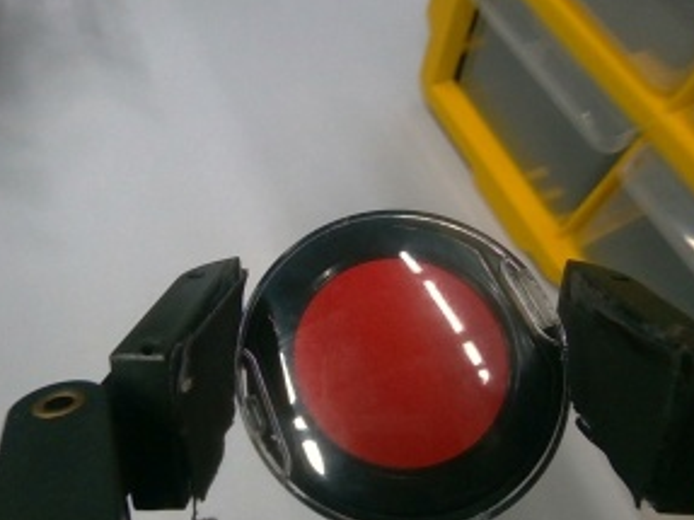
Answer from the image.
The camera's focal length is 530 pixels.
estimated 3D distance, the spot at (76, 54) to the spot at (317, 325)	0.347 m
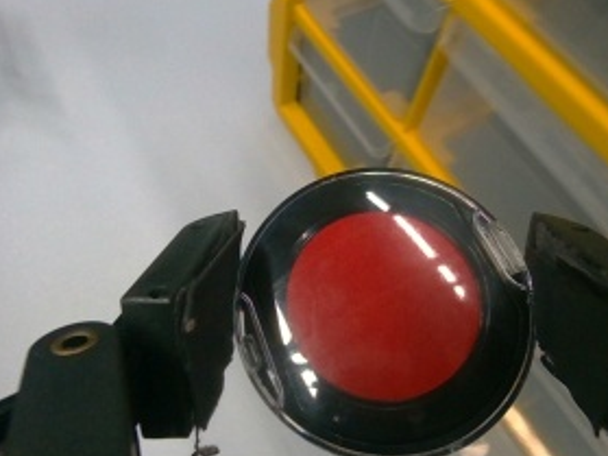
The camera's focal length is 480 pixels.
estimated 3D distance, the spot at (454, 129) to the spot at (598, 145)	0.082 m
